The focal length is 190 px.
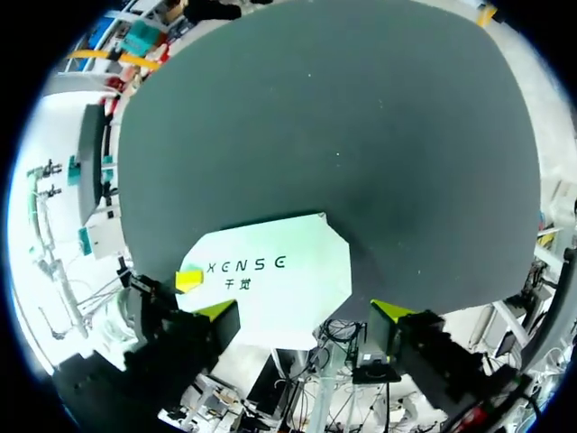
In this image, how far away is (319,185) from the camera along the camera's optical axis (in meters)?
0.261

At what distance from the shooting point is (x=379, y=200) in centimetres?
24.4

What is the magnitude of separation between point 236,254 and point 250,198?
9.8 cm

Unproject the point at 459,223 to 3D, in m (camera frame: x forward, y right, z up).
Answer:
(0.216, 0.243, 0.013)

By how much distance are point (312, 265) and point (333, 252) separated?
30 millimetres

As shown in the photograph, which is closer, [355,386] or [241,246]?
[241,246]

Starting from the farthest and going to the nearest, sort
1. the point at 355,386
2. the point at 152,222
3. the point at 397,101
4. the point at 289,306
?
the point at 355,386 → the point at 152,222 → the point at 397,101 → the point at 289,306

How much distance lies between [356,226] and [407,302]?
0.163 metres

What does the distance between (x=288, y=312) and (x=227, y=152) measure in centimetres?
26.6

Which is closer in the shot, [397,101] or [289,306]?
[289,306]

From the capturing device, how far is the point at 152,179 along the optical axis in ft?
1.157

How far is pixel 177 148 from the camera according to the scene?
0.311m

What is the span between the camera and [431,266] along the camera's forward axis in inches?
9.62

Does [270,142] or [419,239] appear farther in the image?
[270,142]

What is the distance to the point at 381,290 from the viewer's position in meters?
0.275

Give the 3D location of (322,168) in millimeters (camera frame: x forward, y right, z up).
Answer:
(253, 29, 89)

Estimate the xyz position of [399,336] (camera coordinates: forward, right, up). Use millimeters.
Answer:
(69, 45, -48)

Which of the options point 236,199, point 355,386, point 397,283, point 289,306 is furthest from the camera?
point 355,386

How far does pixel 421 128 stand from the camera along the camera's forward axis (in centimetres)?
20.0

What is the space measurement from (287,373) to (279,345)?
107.5 cm

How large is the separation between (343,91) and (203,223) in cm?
33.6

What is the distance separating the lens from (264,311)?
18.2cm

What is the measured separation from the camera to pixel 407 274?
0.847ft
